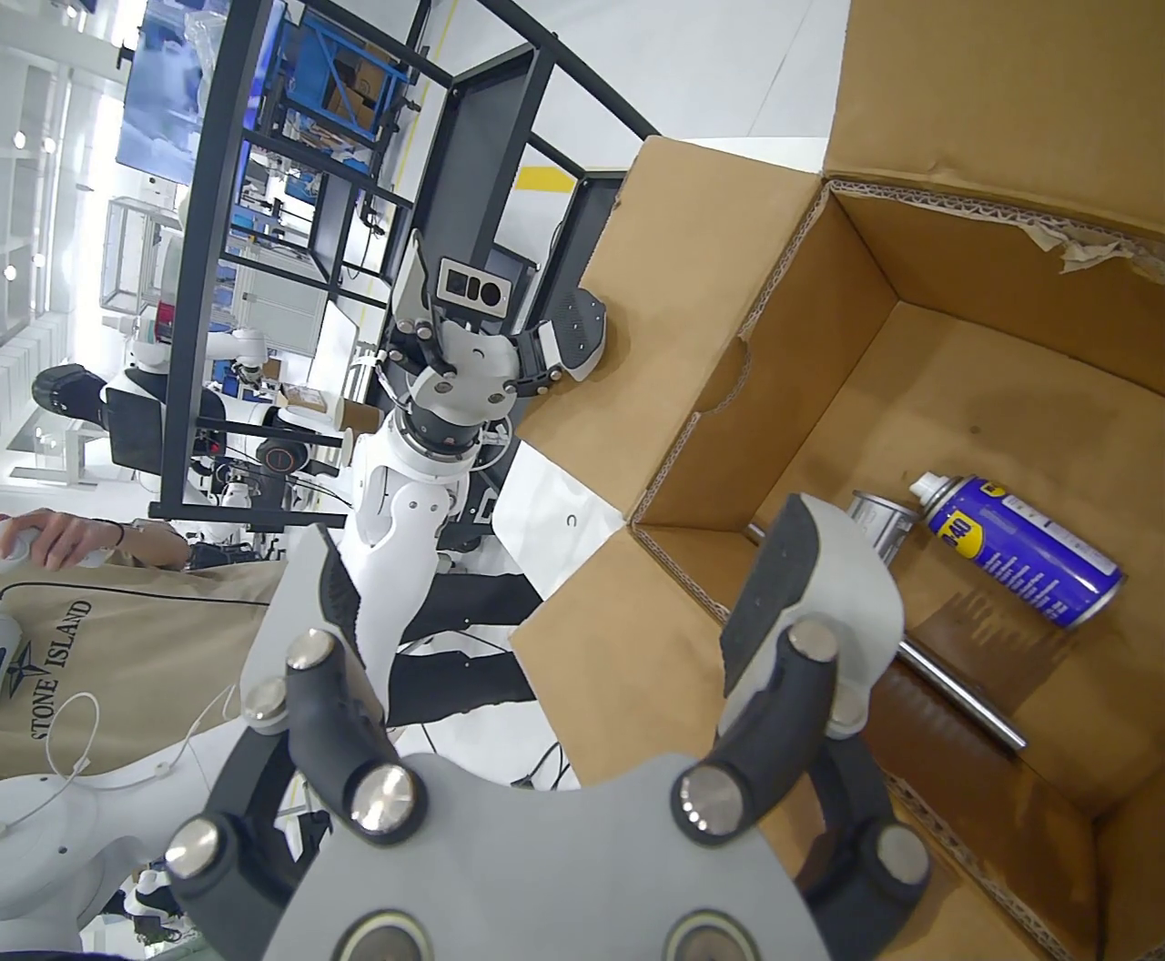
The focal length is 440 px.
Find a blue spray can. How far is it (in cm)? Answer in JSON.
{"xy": [1018, 550], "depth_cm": 23.3}
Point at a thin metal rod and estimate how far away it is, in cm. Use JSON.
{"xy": [955, 693], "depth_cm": 26.8}
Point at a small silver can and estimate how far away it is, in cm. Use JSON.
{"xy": [878, 520], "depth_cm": 29.1}
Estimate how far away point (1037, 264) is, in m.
0.179
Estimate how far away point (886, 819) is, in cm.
6.7
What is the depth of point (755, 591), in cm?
9.2
